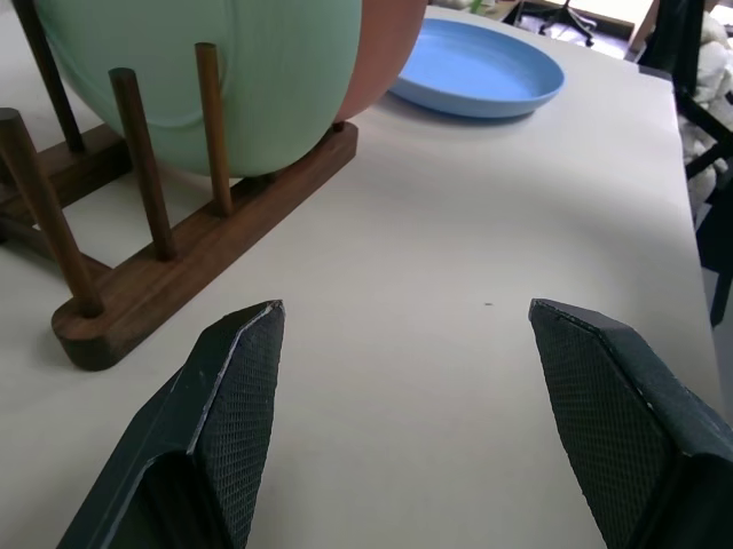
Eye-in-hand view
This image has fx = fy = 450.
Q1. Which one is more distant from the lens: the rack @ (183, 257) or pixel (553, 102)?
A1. pixel (553, 102)

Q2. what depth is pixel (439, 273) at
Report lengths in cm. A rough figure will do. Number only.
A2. 23

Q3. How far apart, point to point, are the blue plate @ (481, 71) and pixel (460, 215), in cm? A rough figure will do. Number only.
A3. 25

